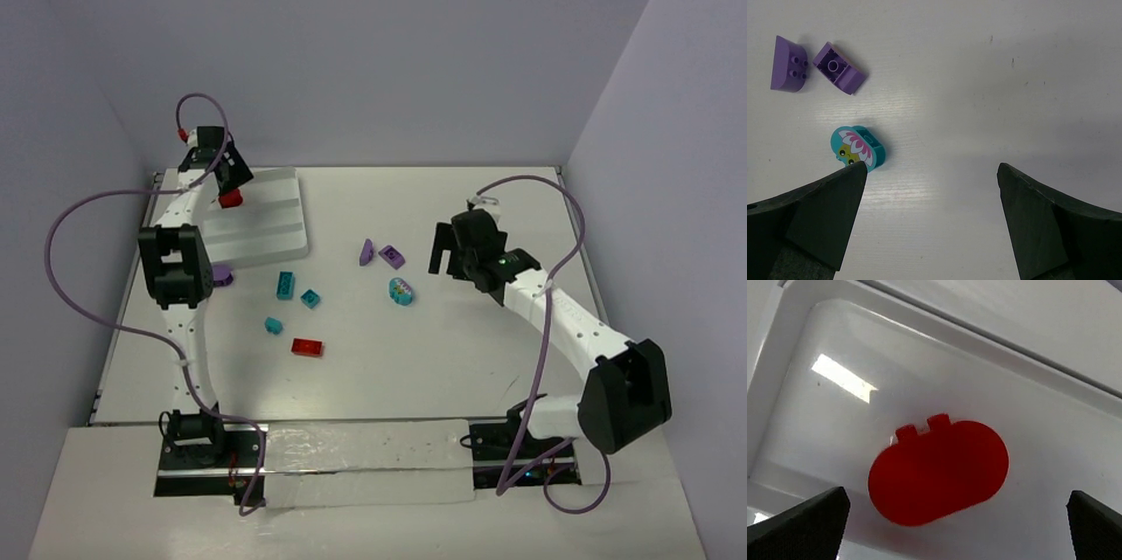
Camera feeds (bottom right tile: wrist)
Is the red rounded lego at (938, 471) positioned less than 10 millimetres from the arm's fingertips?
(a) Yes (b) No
b
